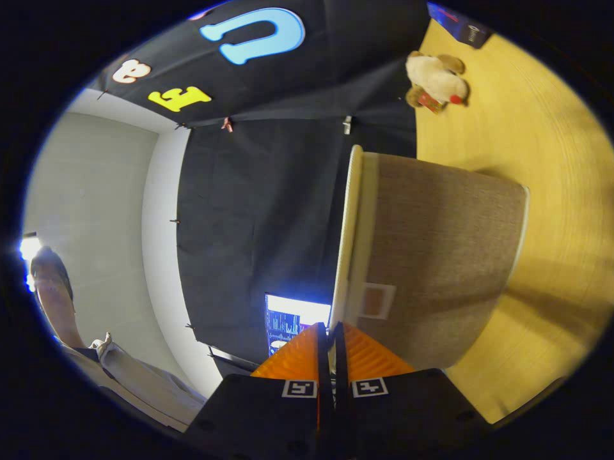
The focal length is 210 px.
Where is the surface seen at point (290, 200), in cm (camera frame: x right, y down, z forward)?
(-8.4, -16.6, 101.0)

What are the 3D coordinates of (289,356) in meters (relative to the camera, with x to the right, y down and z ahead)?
(-0.011, 0.075, 0.090)

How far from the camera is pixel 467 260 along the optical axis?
0.129m

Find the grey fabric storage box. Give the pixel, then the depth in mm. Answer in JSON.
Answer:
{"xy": [440, 268], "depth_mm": 134}

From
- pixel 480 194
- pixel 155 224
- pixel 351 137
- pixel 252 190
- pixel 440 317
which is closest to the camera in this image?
pixel 480 194

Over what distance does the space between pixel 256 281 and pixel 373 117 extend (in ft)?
3.709

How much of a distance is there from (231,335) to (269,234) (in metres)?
0.904

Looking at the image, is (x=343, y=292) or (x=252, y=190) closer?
(x=343, y=292)

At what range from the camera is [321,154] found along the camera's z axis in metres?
0.936

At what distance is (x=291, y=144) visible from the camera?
98.1 centimetres

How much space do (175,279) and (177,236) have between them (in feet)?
1.257

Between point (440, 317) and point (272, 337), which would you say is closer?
point (440, 317)

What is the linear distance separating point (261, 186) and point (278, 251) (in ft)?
1.286

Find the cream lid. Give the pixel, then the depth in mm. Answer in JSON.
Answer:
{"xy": [346, 230], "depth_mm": 136}

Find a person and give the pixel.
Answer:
(108,358)

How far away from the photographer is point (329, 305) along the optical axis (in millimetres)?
864

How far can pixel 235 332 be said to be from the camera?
1.215m

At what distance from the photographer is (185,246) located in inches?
50.38

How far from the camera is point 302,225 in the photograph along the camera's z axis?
3.288 ft

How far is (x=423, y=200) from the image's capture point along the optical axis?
0.126m
